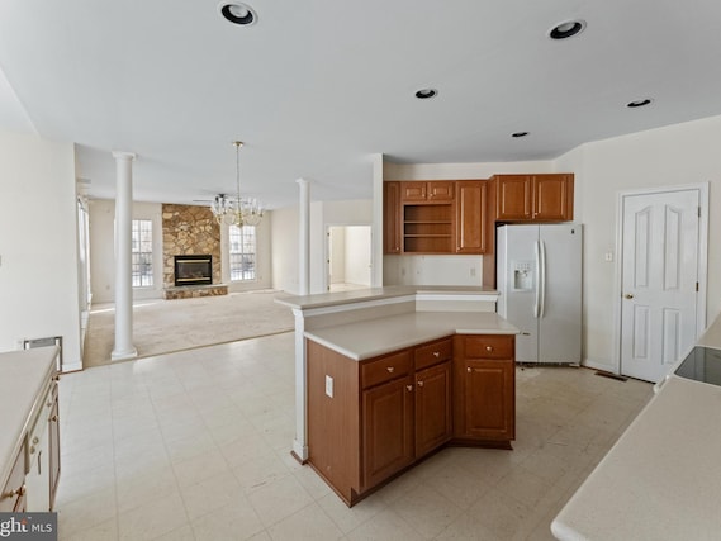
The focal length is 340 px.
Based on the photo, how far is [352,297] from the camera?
2.71 meters

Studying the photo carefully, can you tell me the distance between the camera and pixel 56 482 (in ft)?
6.11

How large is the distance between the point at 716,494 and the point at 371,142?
3.74 m

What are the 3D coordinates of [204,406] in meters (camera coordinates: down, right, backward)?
(1.27, -1.45, -3.24)

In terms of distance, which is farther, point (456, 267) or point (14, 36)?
point (456, 267)

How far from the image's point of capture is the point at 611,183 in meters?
3.66

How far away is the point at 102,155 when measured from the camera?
462 cm

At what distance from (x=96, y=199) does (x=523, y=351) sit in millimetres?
10042

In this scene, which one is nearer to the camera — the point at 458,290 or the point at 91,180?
the point at 458,290

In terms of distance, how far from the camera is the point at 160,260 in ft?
31.1

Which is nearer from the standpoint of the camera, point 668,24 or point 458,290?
point 668,24

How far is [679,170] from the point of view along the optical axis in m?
3.22

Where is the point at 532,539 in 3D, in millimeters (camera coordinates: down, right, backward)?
(1345, 866, -1662)

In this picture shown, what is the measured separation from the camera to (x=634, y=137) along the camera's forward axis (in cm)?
346

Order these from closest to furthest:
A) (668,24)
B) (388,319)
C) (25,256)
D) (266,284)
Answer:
(668,24), (388,319), (25,256), (266,284)

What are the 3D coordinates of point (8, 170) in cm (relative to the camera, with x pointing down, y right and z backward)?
(-108, -378, -383)

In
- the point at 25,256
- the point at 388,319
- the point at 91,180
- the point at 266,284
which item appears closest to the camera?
the point at 388,319

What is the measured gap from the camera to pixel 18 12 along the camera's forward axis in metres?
1.85

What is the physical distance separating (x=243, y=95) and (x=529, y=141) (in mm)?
2928

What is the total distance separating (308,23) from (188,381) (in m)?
3.60

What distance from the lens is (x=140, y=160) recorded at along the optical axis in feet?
15.8

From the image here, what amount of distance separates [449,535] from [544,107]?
316cm

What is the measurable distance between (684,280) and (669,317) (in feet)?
1.31
